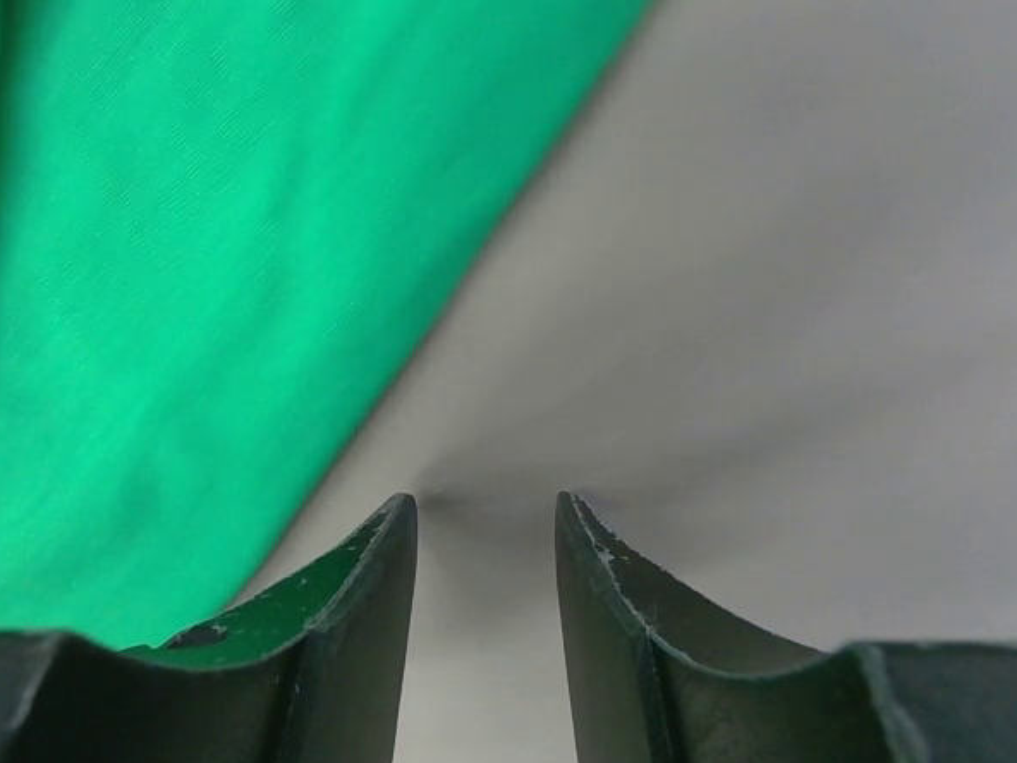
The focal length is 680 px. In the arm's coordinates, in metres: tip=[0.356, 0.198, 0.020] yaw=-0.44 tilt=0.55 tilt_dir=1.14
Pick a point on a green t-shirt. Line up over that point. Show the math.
Green t-shirt: pixel (158, 258)
Where the gripper would land: (485, 499)
Offset right in the image ≈ -0.064 m
Offset up in the image ≈ 0.054 m
Image right, in the arm's axes = (cos(yaw), sin(yaw)) = (cos(-0.44), sin(-0.44)) = (0.905, -0.426)
Image up, in the arm's axes = (-sin(yaw), cos(yaw)) = (0.426, 0.905)
Move = offset right × image right + offset up × image up = -0.064 × (0.905, -0.426) + 0.054 × (0.426, 0.905) = (-0.035, 0.076) m
New position = tip + move = (0.356, 0.198) + (-0.035, 0.076) = (0.321, 0.274) m
Length of the move = √((-0.035)² + 0.076²) = 0.084 m
Lined up before moving (within 0.02 m)? 0.084 ≥ 0.02, so no
